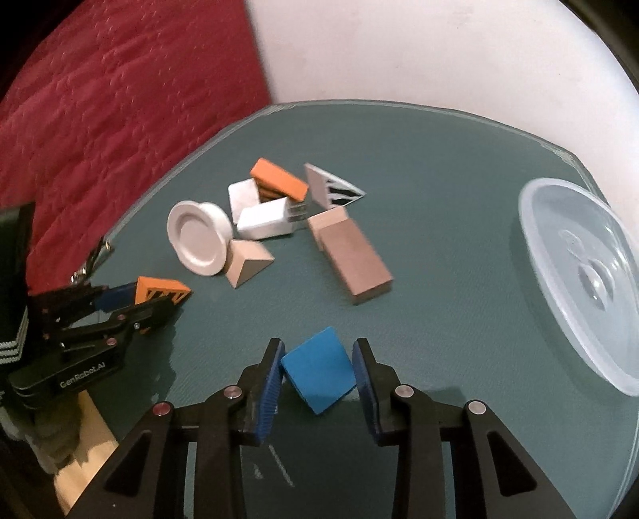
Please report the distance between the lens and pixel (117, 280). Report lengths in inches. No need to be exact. 8 in
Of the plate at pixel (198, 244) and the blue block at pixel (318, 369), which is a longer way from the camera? the plate
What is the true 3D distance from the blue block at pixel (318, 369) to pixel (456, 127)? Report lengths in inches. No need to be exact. 16 in
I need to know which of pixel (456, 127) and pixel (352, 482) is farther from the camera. pixel (456, 127)
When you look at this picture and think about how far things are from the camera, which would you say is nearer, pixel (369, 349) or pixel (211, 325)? pixel (369, 349)
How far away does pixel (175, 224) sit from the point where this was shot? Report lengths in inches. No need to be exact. 7 in
